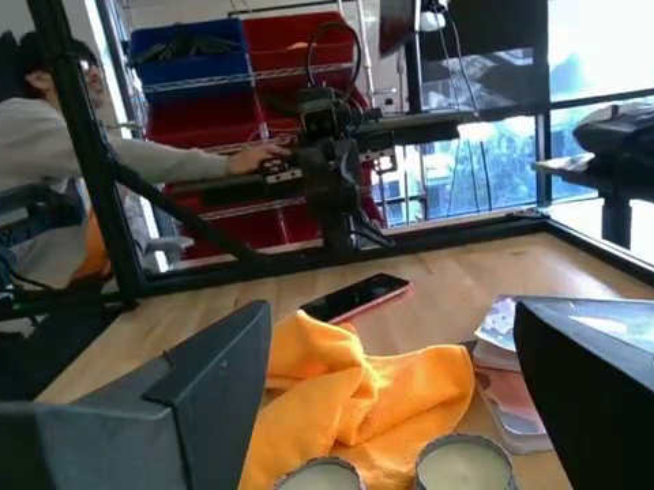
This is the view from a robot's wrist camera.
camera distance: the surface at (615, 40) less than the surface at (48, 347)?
nope
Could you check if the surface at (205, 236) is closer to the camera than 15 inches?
nope
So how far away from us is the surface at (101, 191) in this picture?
28.3 inches
